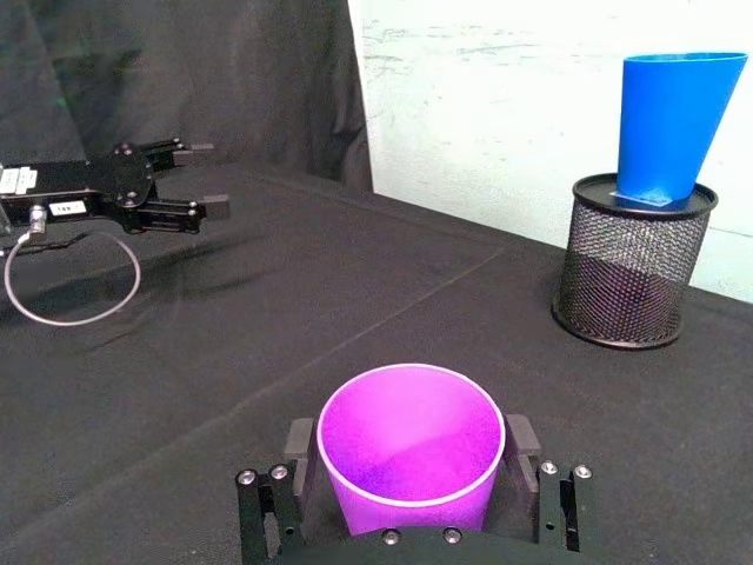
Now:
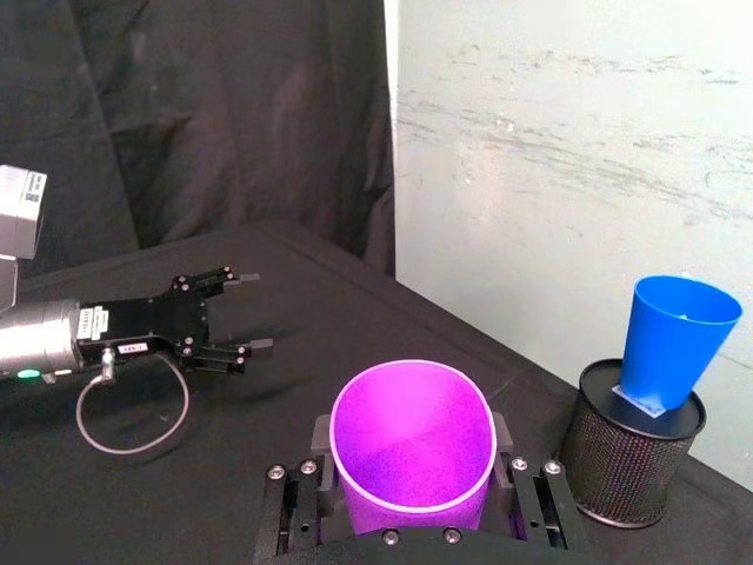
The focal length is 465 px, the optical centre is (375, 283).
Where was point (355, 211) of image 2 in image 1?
[328, 155]
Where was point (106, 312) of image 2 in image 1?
[34, 171]
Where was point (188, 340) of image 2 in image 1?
[131, 194]
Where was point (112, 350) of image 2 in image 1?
[42, 208]
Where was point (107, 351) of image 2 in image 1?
[37, 208]
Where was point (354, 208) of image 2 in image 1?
[326, 152]
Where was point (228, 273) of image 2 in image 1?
[178, 143]
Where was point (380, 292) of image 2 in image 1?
[355, 201]
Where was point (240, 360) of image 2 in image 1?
[192, 213]
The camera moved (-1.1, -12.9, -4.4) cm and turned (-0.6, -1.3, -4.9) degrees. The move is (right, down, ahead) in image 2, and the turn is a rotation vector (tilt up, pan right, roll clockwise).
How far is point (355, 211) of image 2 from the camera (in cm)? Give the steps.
Match in image 1: (328, 155)
Lens distortion: small
Without the rotation = (328, 155) rotated by (0.6, 1.3, 4.9) degrees = (350, 147)
Disparity in y = 147 - 211 = -64 px
Pixels from centre = 147 - 283 = -136 px
Depth = (focal length * move down - pixels from centre * move ahead) / disparity = (465 * (-12.9) - (-136) * (-4.4)) / (-64) = (-5998.5 - 598.4) / (-64) = -6596.9 / (-64) = 103.1 cm
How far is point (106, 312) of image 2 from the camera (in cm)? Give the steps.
Match in image 1: (34, 171)
Lens distortion: small
Without the rotation = (34, 171) rotated by (0.6, 1.3, 4.9) degrees = (60, 140)
Disparity in y = 140 - 312 = -172 px
Pixels from centre = 140 - 283 = -143 px
Depth = (focal length * move down - pixels from centre * move ahead) / disparity = (465 * (-12.9) - (-143) * (-4.4)) / (-172) = (-5998.5 - 629.2) / (-172) = -6627.7 / (-172) = 38.5 cm
